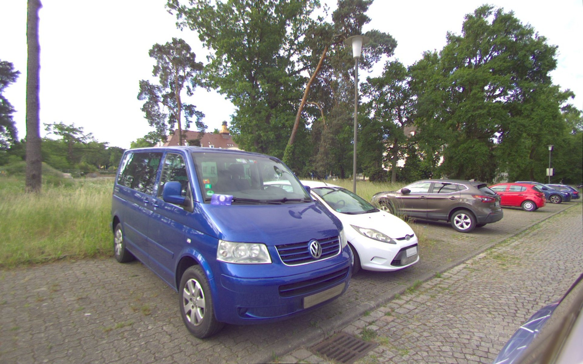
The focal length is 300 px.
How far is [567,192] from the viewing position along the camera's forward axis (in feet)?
74.8

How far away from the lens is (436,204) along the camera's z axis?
10167 mm

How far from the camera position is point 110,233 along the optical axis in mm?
5754

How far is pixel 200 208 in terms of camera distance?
120 inches

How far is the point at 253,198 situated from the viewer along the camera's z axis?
3.44 m

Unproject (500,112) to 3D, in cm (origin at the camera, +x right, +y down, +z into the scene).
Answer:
(2830, -845, 4003)

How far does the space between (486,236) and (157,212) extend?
881cm

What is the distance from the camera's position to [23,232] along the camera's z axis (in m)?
5.89

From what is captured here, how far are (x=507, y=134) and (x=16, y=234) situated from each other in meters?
50.9

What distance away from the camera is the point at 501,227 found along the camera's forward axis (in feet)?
33.9

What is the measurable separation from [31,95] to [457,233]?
52.7ft

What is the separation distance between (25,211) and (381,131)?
39681mm

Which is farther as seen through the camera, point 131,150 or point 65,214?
point 65,214

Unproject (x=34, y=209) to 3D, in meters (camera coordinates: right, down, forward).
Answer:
(-5.57, 0.65, 6.64)

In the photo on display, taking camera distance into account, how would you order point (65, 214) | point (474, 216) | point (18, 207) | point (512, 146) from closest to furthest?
1. point (18, 207)
2. point (65, 214)
3. point (474, 216)
4. point (512, 146)

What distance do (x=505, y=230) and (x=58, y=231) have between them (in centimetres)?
1241

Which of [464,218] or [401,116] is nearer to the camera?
[464,218]

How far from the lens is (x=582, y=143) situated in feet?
230

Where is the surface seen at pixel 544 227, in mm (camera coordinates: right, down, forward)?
(9064, 1668, 10637)

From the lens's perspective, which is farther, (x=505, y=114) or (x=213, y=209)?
(x=505, y=114)

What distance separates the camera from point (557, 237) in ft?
27.4

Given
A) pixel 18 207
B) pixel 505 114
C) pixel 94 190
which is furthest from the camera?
pixel 505 114

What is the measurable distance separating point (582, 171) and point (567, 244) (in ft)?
298
